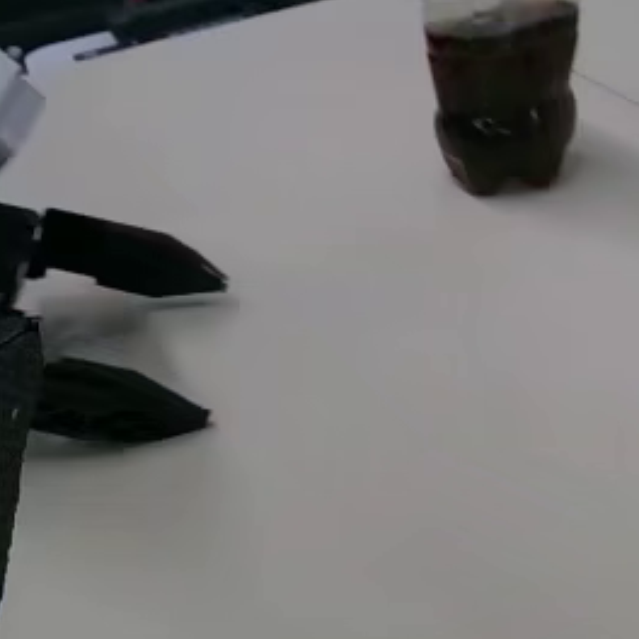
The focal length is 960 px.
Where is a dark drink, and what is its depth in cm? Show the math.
Position in the image: (499, 110)
Opposite edges: (422, 6), (579, 6)
Apparent span = 579 - 422 = 157 px
Actual span ≈ 6.8 cm
Distance from the camera = focal length * actual span / apparent span = 960 * 6.8 / 157 = 41.6 cm
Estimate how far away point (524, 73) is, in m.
0.398
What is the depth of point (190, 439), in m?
0.330
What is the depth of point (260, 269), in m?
0.415
